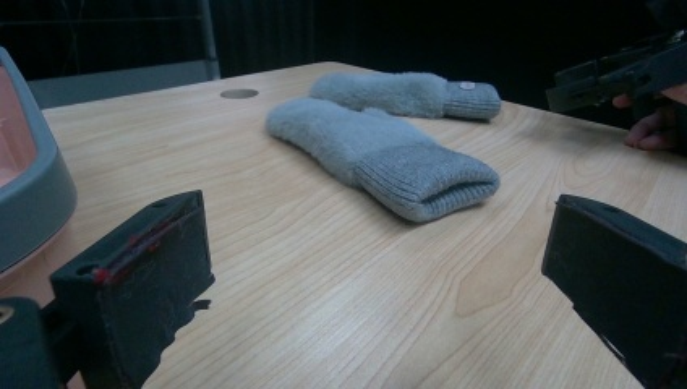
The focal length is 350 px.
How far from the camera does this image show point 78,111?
39.9cm

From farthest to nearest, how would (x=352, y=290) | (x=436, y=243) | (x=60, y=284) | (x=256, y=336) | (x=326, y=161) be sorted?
(x=326, y=161) → (x=436, y=243) → (x=352, y=290) → (x=256, y=336) → (x=60, y=284)

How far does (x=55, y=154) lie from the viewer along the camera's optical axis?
0.095 m

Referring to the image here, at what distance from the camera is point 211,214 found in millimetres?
230

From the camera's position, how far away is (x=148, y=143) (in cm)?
32.4

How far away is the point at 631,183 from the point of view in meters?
0.282

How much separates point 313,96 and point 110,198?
0.256 meters

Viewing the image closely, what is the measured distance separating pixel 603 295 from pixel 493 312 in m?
0.101

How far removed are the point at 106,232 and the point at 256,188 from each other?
0.097 metres

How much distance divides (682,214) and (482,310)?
0.627 ft

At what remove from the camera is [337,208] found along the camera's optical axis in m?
0.242

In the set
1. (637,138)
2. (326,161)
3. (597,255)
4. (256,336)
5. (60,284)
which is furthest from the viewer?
(637,138)

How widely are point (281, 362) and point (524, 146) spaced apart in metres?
0.309

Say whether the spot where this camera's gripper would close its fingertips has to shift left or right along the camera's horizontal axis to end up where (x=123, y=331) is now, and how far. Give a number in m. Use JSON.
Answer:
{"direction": "left", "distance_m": 0.047}

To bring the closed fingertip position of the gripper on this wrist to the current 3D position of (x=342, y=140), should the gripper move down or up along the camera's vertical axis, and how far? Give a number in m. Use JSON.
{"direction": "up", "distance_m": 0.049}

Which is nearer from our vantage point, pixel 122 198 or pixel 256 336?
pixel 256 336

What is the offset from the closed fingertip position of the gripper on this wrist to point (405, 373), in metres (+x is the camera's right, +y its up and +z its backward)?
(0.015, -0.064, -0.026)

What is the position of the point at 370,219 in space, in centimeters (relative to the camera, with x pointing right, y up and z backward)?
(1.7, -1.6, -23.1)

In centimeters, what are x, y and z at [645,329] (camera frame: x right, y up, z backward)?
(5.6, -2.5, -6.5)

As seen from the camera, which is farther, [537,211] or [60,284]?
[537,211]

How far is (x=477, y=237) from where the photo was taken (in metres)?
0.218

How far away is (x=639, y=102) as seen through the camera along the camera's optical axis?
313 mm

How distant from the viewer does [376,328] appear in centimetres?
15.8

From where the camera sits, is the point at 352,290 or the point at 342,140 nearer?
the point at 352,290

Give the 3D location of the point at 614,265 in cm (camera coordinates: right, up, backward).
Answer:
(5.5, -1.4, -7.0)

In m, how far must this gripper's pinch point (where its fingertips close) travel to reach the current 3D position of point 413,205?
0.106

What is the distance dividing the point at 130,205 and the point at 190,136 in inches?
4.86
